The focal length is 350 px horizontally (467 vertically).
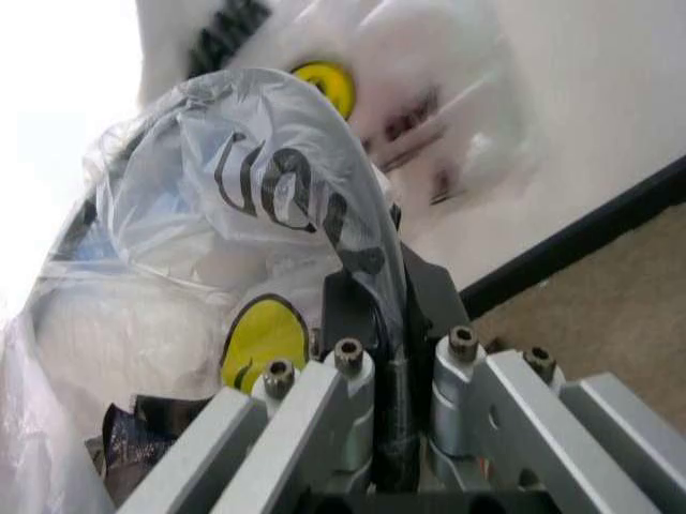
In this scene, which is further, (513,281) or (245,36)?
(513,281)

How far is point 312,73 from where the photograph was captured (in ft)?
1.055

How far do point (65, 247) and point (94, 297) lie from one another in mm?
33

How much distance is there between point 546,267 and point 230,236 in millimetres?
466

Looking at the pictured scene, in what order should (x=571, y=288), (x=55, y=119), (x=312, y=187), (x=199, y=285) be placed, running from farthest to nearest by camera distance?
(x=571, y=288) > (x=55, y=119) > (x=199, y=285) > (x=312, y=187)

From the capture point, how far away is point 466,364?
8.5cm

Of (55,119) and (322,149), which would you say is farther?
(55,119)

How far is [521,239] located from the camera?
45.8 cm

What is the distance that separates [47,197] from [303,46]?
1.275 feet

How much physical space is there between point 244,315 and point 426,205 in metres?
0.268

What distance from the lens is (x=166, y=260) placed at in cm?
16.9

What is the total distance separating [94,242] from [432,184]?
28.7cm

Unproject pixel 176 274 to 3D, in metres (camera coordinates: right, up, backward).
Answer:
(-0.079, -0.005, -0.168)

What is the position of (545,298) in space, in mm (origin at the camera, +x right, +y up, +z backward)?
(284, -39, -479)

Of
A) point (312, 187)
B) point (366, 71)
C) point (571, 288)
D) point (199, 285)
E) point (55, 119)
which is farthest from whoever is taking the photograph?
point (571, 288)

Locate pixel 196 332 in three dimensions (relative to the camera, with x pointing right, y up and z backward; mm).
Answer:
(-67, -26, -164)

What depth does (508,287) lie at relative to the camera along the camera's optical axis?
1.650 ft

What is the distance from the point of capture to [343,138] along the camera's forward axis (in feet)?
0.363

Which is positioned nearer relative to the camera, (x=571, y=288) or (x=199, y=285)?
(x=199, y=285)

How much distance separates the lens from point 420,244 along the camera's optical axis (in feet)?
1.515

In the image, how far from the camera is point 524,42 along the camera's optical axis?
0.327 m

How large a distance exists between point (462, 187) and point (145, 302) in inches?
11.36

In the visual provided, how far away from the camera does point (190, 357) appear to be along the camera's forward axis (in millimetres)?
163
